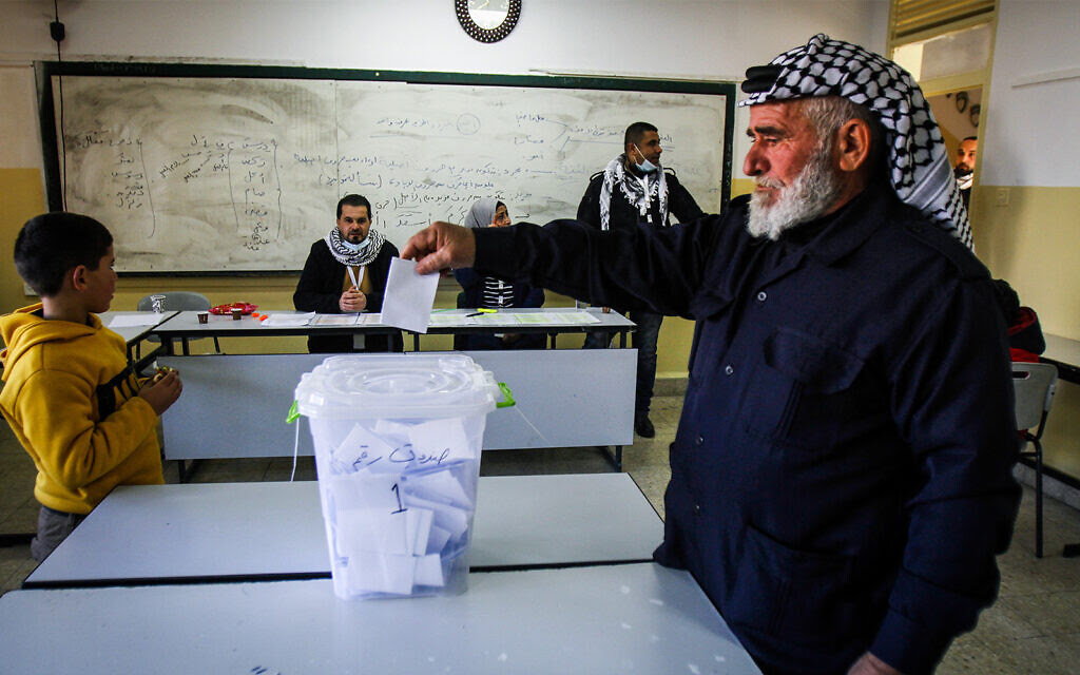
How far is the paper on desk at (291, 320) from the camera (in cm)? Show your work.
Edge pixels: (261, 321), (312, 321)
Real size ≈ 25.4 cm
Size in the image = 312 - 261 = 51 px
Focal length ≈ 670 px
Depth = focal length · real size / size in the image = 670 · 25.4 / 51 = 333.7 cm
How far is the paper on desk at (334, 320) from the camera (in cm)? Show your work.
Edge pixels: (310, 322), (357, 322)
Real size ≈ 23.2 cm
Size in the image = 357 - 310 = 47 px
Depth = focal length · real size / size in the image = 670 · 23.2 / 47 = 330.7 cm
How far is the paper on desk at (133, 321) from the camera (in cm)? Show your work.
Edge pixels: (110, 321), (163, 319)
Real size ≈ 26.5 cm
Size in the image = √((163 - 110)² + (321 - 319)²) = 53 px
Depth = focal length · real size / size in the image = 670 · 26.5 / 53 = 335.0 cm
